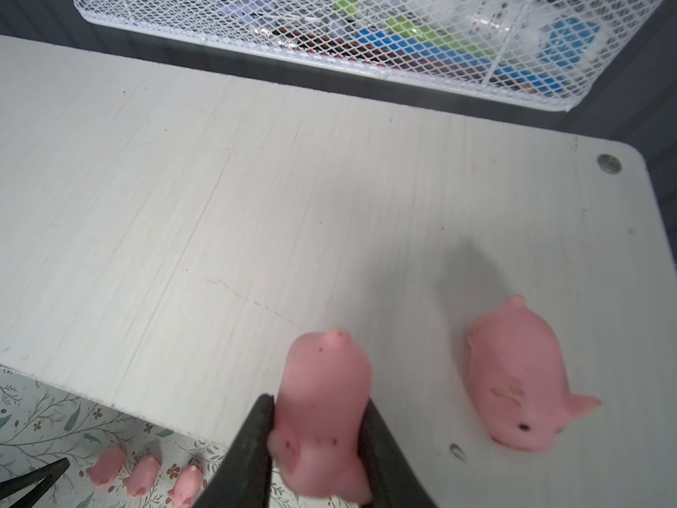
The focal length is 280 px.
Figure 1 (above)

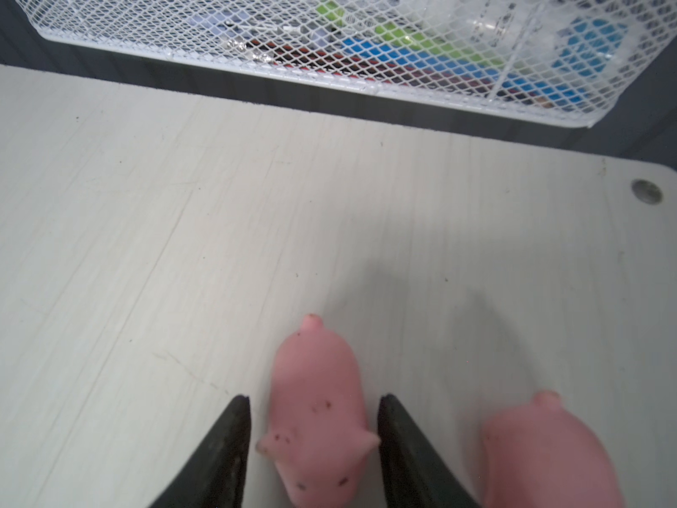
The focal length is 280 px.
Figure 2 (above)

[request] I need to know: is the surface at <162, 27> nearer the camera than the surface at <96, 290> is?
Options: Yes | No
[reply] No
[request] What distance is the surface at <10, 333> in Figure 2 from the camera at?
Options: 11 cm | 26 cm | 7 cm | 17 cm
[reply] 11 cm
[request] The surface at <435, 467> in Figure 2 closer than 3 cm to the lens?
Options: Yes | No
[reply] No
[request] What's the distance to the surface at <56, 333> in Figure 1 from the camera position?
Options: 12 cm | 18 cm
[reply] 12 cm
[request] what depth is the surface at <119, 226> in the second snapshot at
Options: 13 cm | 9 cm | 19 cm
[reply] 13 cm
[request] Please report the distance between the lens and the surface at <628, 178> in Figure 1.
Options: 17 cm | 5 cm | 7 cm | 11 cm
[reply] 17 cm
